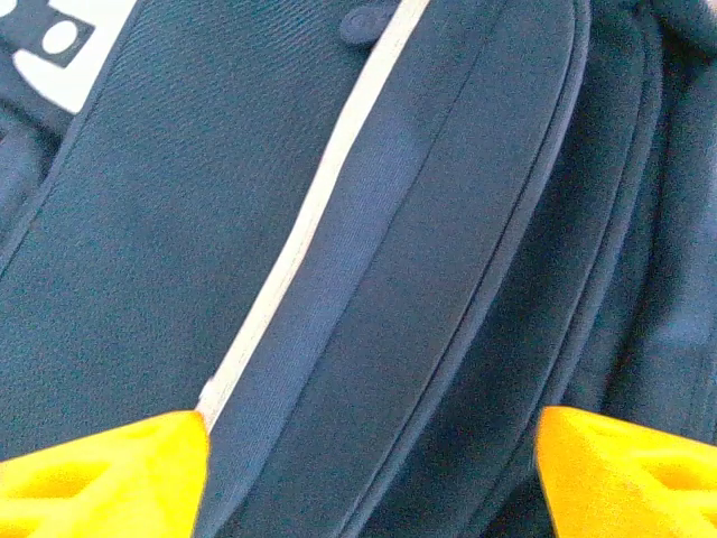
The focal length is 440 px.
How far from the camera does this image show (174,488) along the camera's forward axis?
79 millimetres

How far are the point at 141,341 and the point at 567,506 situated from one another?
130 mm

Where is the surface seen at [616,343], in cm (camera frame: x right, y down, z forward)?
(6.9, 2.0, 11.9)

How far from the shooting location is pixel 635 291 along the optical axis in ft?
0.394

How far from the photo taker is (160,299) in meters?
0.147

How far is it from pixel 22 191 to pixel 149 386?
102mm

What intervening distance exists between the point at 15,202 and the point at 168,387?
0.106 meters

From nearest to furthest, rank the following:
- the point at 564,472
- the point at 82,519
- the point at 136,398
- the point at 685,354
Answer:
the point at 82,519, the point at 564,472, the point at 685,354, the point at 136,398

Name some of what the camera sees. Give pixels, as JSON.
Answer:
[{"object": "student bag", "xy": [448, 224]}]

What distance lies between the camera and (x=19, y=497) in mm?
62

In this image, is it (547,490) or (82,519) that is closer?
(82,519)

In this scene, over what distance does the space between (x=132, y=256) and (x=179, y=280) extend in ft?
0.067

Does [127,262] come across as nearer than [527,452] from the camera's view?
No

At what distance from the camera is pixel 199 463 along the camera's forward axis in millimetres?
90

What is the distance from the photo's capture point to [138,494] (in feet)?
0.222

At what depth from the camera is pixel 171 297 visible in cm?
14.6

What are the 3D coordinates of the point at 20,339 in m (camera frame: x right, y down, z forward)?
(-0.119, 0.024, 0.150)

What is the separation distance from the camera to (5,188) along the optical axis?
17.5cm
